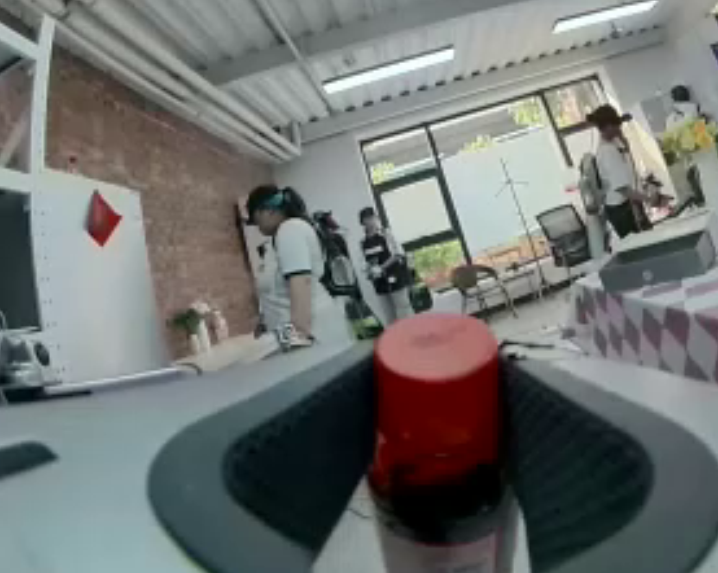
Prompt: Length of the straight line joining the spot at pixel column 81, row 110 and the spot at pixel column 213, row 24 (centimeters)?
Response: 115cm.

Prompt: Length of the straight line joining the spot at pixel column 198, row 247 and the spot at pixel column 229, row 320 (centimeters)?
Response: 65cm.

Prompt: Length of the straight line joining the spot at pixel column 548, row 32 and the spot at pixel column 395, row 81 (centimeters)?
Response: 194cm.

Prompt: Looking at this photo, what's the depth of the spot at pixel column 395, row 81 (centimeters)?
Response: 402cm.

